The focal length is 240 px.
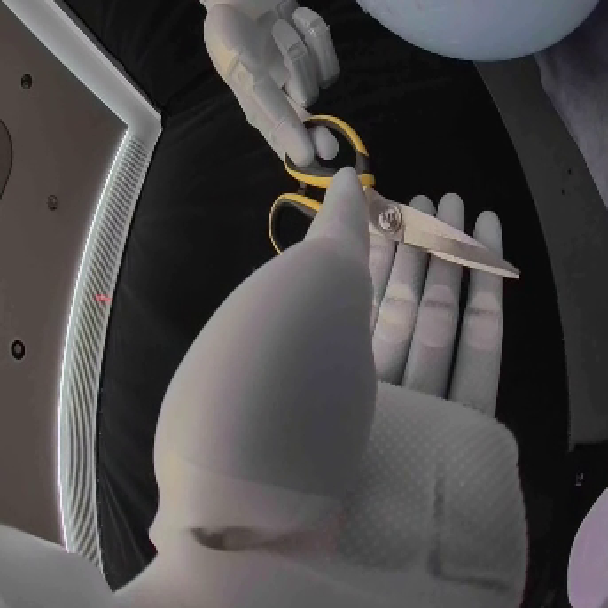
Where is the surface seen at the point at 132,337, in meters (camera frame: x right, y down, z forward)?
(-0.780, 0.149, 0.948)

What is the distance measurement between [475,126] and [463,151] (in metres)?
0.089

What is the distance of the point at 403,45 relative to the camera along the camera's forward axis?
62.9 cm

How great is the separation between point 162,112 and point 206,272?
1.090 metres

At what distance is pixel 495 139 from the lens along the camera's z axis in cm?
47.1

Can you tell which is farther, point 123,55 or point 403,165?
point 123,55

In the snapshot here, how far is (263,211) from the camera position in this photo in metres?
0.767

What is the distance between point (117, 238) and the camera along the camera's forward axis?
108.2cm

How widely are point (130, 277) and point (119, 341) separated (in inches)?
10.33

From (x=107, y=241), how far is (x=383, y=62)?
147.5 cm

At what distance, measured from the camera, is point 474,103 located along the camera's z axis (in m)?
0.505

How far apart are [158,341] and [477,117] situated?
1267 millimetres

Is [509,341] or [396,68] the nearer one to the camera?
[509,341]

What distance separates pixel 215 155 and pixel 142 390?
0.868 meters

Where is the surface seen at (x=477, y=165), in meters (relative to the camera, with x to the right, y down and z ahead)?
(0.462, -0.275, 0.491)

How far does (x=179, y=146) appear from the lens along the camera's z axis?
1.094m

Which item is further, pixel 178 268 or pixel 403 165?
pixel 178 268

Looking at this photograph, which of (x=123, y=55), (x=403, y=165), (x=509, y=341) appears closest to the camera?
(x=509, y=341)

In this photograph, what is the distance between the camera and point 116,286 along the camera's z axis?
108.3cm

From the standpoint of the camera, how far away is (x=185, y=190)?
98.4 centimetres

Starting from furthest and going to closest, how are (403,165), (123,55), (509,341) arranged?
(123,55), (403,165), (509,341)

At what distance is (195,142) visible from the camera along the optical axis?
1.032 m

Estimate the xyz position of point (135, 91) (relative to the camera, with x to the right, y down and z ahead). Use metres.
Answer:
(-1.002, -0.945, 0.970)
